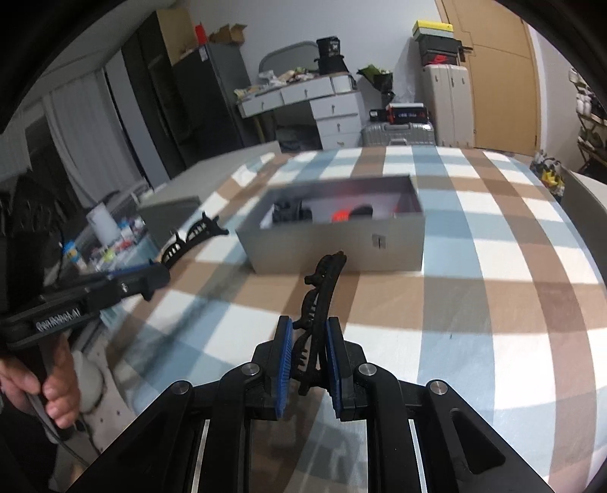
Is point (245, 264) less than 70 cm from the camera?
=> Yep.
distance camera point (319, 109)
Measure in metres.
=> 1.442
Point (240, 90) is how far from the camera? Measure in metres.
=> 1.599
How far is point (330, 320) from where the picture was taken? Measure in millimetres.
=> 114
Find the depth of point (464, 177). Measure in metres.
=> 0.331
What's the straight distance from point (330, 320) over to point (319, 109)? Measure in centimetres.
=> 175.6
